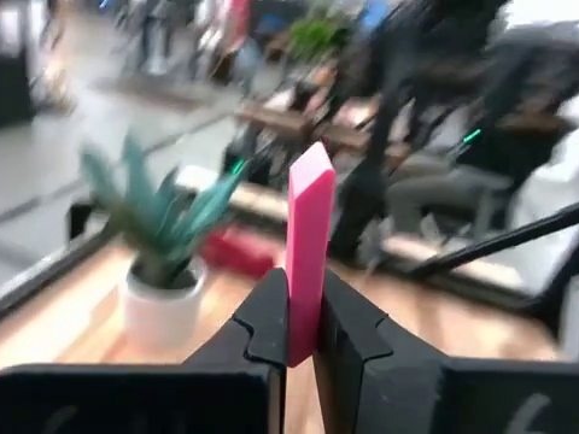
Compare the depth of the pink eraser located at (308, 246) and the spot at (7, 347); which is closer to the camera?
pink eraser located at (308, 246)
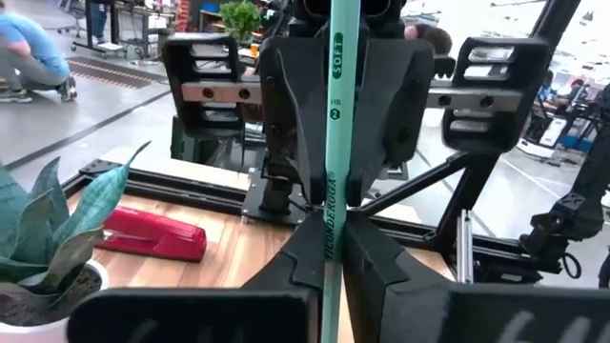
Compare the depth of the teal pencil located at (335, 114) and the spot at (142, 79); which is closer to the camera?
teal pencil located at (335, 114)
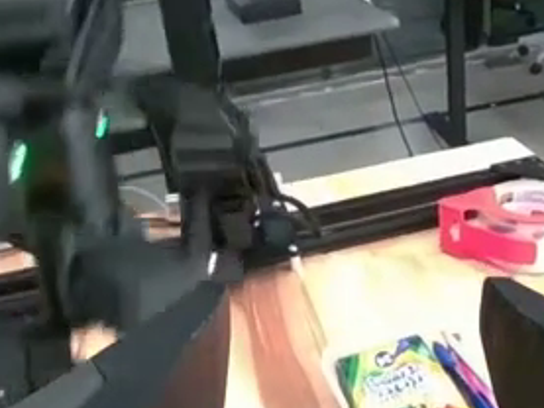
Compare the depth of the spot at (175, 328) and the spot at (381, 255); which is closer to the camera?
spot at (175, 328)
